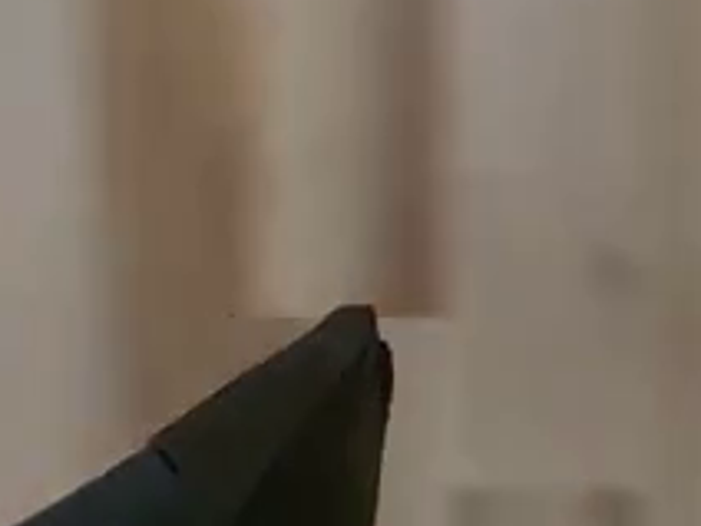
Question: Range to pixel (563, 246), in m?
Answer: 0.25

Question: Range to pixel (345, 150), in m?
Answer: 0.25

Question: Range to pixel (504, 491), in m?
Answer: 0.25

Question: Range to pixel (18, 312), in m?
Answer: 0.26

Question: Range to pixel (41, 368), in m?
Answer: 0.26

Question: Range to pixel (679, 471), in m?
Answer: 0.24

